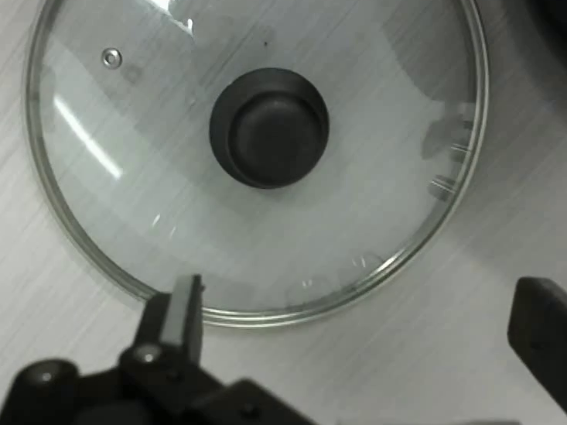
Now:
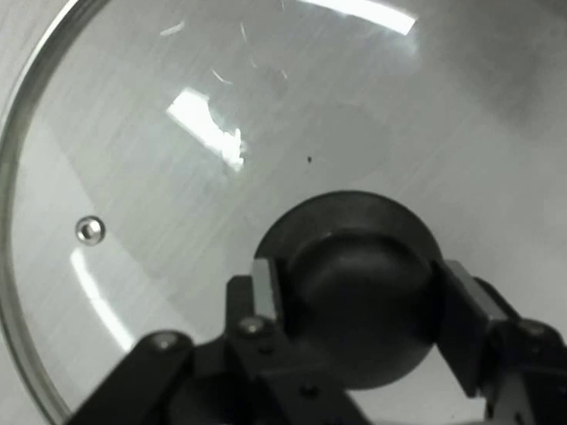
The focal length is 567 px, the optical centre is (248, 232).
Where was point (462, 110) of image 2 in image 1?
[445, 251]
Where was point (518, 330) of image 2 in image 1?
on the gripper
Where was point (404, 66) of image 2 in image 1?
[391, 208]
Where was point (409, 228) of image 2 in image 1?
moved
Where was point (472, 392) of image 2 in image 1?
on the gripper
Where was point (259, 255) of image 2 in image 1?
on the gripper
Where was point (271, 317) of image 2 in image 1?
on the gripper
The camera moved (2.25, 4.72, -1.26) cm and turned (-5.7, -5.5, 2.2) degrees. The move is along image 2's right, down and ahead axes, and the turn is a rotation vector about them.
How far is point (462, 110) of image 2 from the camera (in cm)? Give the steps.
Same point in image 1: (445, 251)
Lens distortion: small
Corrected for the turn = (445, 251) rotated by (5.7, 5.5, -2.2) degrees = (508, 185)
Parallax in y = 185 - 110 = 75 px
Pixels from centre = 185 - 232 = -47 px
Depth = (focal length * move down - pixels from centre * move ahead) / parallax = (567 * 4.72 - (-47) * (-1.26)) / 75 = (2676.24 - 59.22) / 75 = 2617.02 / 75 = 34.9 cm
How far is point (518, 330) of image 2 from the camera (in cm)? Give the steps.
Same point in image 1: it moves with the camera, so can't triangulate
Estimated depth ≈ 12.6 cm
